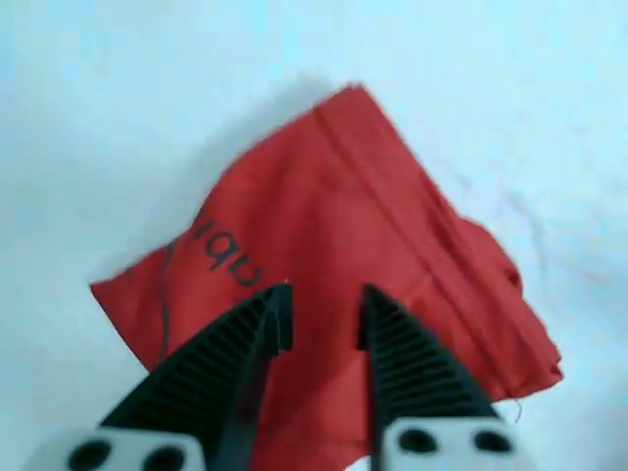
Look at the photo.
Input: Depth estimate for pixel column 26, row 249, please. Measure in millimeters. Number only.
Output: 211
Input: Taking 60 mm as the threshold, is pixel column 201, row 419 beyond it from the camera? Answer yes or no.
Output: Yes
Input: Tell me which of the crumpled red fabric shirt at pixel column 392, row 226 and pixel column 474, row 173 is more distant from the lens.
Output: pixel column 474, row 173
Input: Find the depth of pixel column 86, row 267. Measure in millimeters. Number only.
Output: 213
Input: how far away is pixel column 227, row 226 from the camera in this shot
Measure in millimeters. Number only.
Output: 187
